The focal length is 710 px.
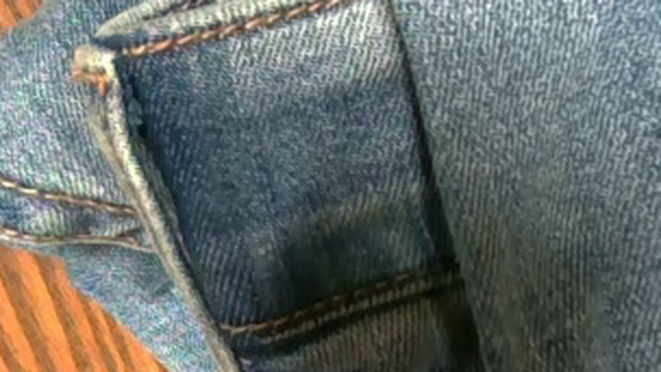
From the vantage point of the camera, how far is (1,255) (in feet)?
0.437

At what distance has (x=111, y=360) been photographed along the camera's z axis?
135mm

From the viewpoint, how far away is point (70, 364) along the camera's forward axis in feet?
0.445

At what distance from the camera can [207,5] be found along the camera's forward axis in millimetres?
90

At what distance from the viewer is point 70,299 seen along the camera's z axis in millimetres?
134

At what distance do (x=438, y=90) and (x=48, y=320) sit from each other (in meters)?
0.090

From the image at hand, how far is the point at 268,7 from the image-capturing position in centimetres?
8.9

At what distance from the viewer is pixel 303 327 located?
0.098m

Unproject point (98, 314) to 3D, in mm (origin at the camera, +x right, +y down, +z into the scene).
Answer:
(-45, 25, 134)

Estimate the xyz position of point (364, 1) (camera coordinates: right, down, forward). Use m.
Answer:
(0.004, -0.023, 0.089)

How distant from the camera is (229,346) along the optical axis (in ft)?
0.320

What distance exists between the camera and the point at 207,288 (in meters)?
0.096

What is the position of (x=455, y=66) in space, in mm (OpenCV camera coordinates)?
(15, -15, 90)
